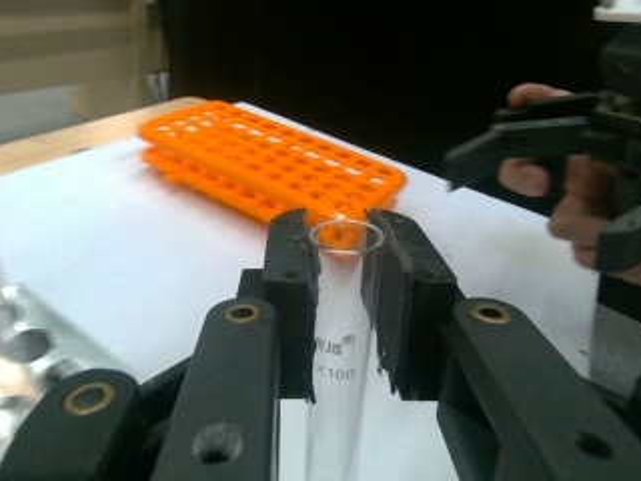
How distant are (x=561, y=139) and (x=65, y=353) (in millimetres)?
273

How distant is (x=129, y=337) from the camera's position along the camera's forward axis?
26.8 cm

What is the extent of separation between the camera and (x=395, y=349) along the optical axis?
8.7 centimetres

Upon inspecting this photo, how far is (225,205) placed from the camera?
40.9cm

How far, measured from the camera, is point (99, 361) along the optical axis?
0.167 meters

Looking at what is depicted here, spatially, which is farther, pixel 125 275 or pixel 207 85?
pixel 207 85

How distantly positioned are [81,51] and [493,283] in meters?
1.664

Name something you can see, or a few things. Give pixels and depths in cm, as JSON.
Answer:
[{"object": "orange rack", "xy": [271, 159], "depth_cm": 40.0}]

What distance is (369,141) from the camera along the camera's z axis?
1.222 meters

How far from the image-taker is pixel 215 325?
0.070 m

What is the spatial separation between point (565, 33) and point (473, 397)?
3.345 ft

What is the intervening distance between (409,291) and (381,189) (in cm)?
31.0

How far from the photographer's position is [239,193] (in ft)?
1.290

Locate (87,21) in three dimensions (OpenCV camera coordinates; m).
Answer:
(-0.817, -0.769, 1.466)

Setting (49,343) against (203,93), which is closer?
(49,343)

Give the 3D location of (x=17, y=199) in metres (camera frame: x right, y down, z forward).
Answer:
(-0.264, -0.036, 0.360)

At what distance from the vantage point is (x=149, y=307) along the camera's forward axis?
0.957ft

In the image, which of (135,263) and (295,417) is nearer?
(295,417)
